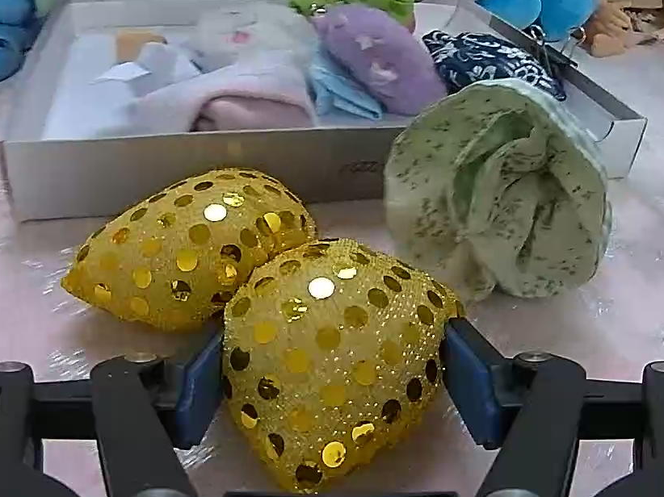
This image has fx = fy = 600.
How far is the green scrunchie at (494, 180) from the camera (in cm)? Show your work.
Real size ~ 7.0 cm
Opposite edges: (493, 81), (501, 289)
Size in the image = sqrt((501 - 493)**2 + (289 - 81)**2) = 208 px
Distance from the camera = focal length * real size / size in the image = 600 * 7.0 / 208 = 20.2 cm
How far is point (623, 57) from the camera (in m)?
0.505
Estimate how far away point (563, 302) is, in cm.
21.2
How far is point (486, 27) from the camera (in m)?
0.421
